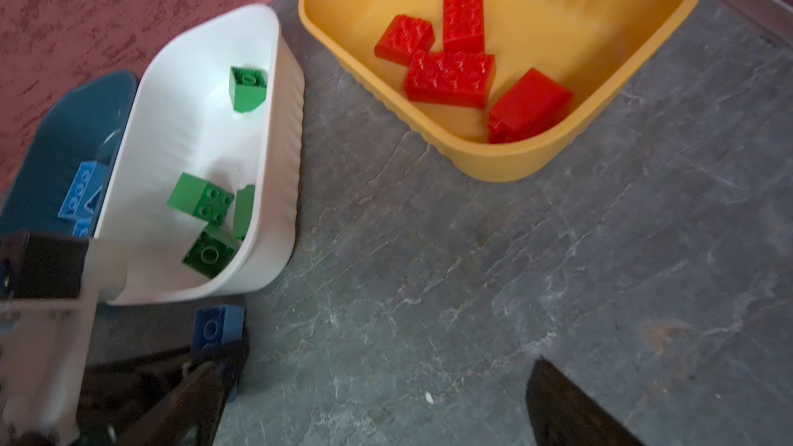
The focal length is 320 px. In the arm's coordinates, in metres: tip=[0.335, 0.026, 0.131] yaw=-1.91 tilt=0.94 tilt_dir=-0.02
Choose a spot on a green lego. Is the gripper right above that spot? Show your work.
Green lego: pixel (198, 197)
Spot straight below the gripper: (441, 365)
Error right in the image ≈ -0.189 m
Error up in the image ≈ 0.121 m
Image right, in the arm's axes = (cos(yaw), sin(yaw)) = (cos(-1.91), sin(-1.91)) = (-0.333, -0.943)
Image up, in the arm's axes = (-sin(yaw), cos(yaw)) = (0.943, -0.333)
Move = error right × image right + error up × image up = -0.189 × (-0.333, -0.943) + 0.121 × (0.943, -0.333) = (0.177, 0.138) m
Goal = tip + move = (0.335, 0.026) + (0.177, 0.138) = (0.512, 0.164) m
Distance to move = √(0.177² + 0.138²) = 0.224 m
Lined up (within 0.02 m)? 0.224 ≥ 0.02, so no
